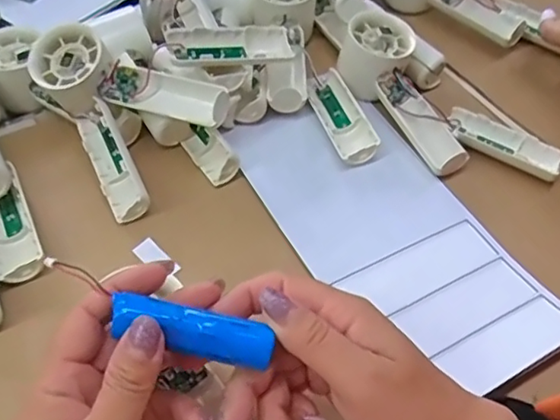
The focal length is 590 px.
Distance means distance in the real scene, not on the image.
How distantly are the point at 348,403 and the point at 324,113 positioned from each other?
28.1cm

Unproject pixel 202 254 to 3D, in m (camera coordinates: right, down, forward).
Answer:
(-0.054, 0.031, 0.413)

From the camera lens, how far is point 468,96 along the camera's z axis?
52.2 centimetres

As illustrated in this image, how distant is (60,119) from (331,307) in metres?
0.32

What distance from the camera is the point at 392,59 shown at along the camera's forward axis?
1.573 feet

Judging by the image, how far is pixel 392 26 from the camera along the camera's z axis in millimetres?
495

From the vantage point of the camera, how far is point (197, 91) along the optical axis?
43.8 centimetres

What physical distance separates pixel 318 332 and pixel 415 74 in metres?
0.32

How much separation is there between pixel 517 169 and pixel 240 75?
229 millimetres

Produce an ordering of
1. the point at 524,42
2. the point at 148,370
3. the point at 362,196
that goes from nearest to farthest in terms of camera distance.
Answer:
the point at 148,370 → the point at 362,196 → the point at 524,42

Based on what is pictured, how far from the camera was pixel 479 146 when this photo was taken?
0.47 m

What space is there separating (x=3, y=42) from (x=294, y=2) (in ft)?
0.83

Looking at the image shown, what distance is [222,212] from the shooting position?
1.421ft

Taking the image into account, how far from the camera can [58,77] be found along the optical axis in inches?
17.37

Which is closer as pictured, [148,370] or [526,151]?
[148,370]

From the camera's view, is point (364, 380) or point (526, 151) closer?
point (364, 380)

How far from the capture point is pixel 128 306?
25.8 centimetres

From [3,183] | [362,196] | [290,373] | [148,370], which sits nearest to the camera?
[148,370]

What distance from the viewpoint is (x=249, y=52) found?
466mm

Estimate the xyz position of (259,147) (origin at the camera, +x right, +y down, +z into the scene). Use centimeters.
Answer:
(-1.6, -5.0, 47.2)

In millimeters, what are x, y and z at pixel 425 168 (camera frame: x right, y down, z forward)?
(115, -33, 462)

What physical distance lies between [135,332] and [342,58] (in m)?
0.33

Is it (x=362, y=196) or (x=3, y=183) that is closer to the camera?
(x=3, y=183)
